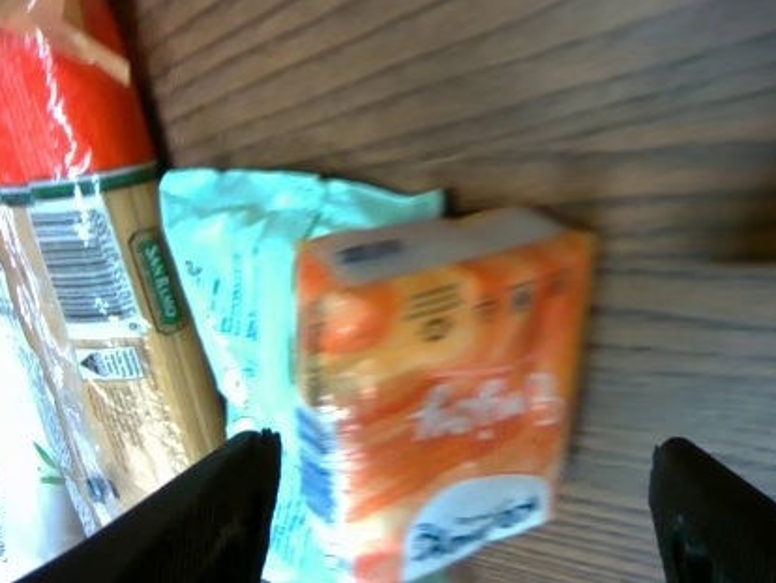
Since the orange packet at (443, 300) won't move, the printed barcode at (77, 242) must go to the right in the image to meet it.
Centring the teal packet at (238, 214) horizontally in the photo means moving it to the right.
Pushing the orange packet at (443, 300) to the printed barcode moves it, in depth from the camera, farther
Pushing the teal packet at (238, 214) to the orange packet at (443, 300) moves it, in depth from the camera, closer
